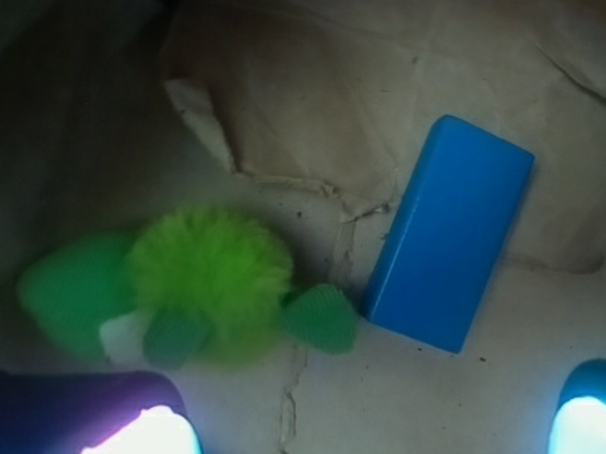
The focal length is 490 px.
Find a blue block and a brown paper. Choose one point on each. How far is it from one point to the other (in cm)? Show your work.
Blue block: at (449, 233), depth ≈ 13.6 cm
Brown paper: at (501, 18), depth ≈ 15.1 cm
Offset in the image plane ≈ 7.0 cm
Depth offset = 15.1 - 13.6 = 1.5 cm
Distance = sqrt(offset in the image plane^2 + depth offset^2) = sqrt(7.0^2 + 1.5^2) = 7.2 cm
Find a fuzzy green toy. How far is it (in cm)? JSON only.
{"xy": [210, 285], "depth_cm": 11.0}
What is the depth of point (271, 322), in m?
0.12
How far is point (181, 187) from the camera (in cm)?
14.5
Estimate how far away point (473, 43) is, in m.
0.15
